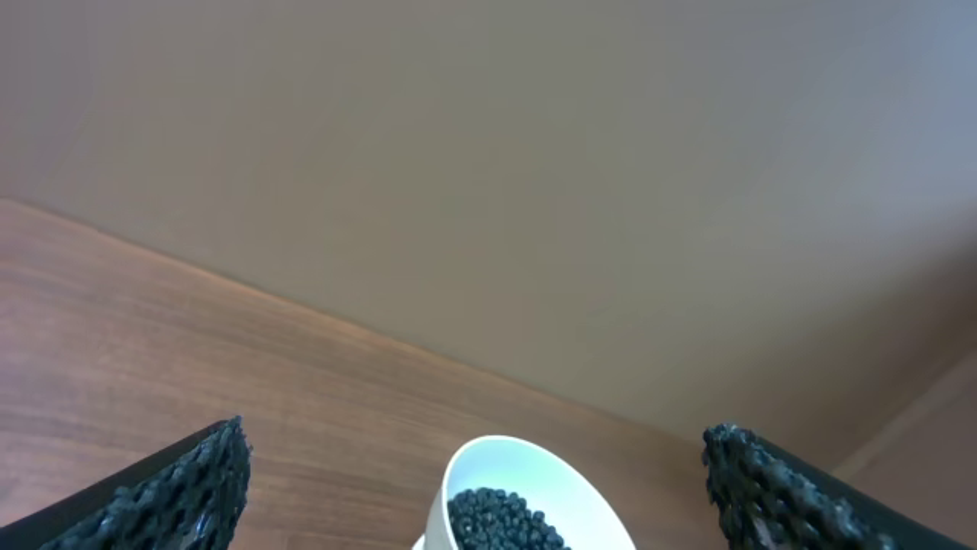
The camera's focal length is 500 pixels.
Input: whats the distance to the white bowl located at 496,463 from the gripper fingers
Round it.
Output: 33 centimetres
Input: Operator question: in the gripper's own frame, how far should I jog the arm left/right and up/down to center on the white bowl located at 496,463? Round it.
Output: right: 1 centimetre; down: 24 centimetres
